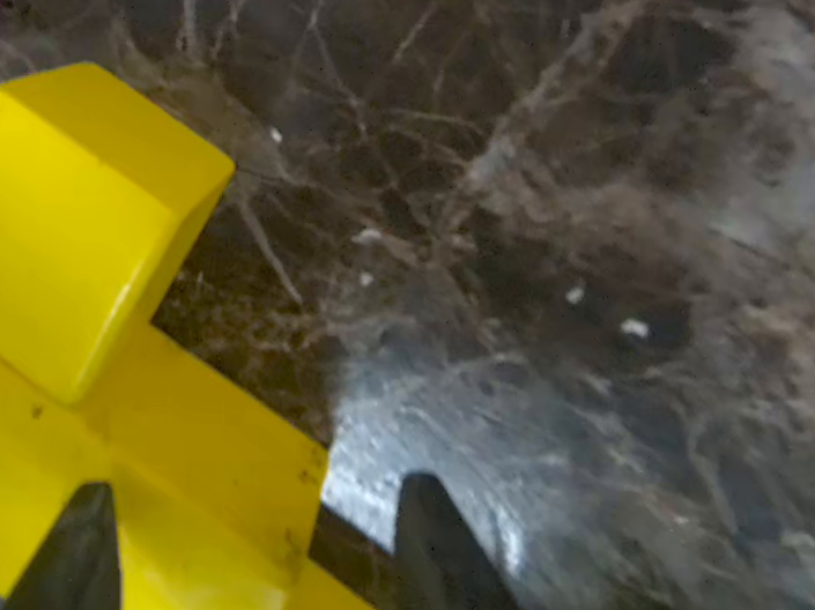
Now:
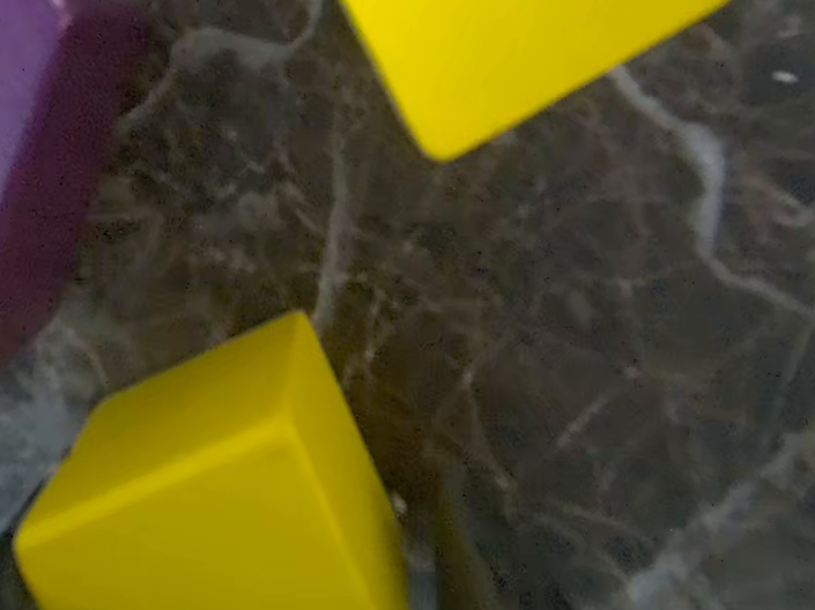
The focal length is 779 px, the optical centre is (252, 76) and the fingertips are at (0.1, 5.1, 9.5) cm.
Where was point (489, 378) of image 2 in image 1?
[330, 16]
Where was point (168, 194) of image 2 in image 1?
out of view
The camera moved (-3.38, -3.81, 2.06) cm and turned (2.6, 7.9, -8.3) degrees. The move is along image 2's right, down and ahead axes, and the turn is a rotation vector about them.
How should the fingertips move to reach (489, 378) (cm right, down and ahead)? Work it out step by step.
Same point in image 1: (330, 16)
Lens distortion: small
Corrected for the turn = (330, 16) rotated by (-2.6, -7.9, 8.3) degrees = (228, 56)
Disparity in y = 56 - 378 = -322 px
Pixels from centre = 56 - 76 = -20 px
Depth = (focal length × move down - pixels from centre × move ahead) / disparity = (779 × (-3.81) - (-20) × 2.06) / (-322) = (-2967.99 - (-41.2)) / (-322) = -2926.79 / (-322) = 9.1 cm
Right of the camera ≈ 2.8 cm
Down from the camera ≈ 3.3 cm
Offset = (right, down, depth) - fingertips = (2.8, 3.3, 9.1) - (0.1, 5.1, 9.5) = (2.7, -1.8, -0.4) cm
Between the fingers? maybe
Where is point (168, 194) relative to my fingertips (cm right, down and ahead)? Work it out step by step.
Same point in image 1: out of view, so can't triangulate
Estimated depth ≈ 10.2 cm
Right of the camera = (x - centre x) × depth / focal length = (168 - 252) × 10.2 / 779 = -1.1 cm
Down from the camera = (y - centre y) × depth / focal length = (194 - 76) × 10.2 / 779 = 1.5 cm
Offset = (right, down, depth) - fingertips = (-1.1, 1.5, 10.2) - (0.1, 5.1, 9.5) = (-1.2, -3.6, 0.7) cm
Between the fingers? no
